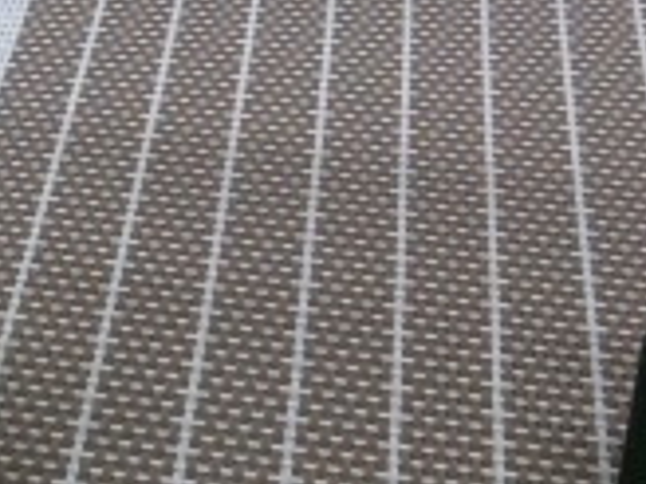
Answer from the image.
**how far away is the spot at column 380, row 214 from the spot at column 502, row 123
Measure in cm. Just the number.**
3

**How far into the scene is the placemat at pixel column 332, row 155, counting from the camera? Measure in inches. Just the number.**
5

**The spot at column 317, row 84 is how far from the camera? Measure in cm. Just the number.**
14

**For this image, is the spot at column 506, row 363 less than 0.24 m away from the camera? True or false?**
True

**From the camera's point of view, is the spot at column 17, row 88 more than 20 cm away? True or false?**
False

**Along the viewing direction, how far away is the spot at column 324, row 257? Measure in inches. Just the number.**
5

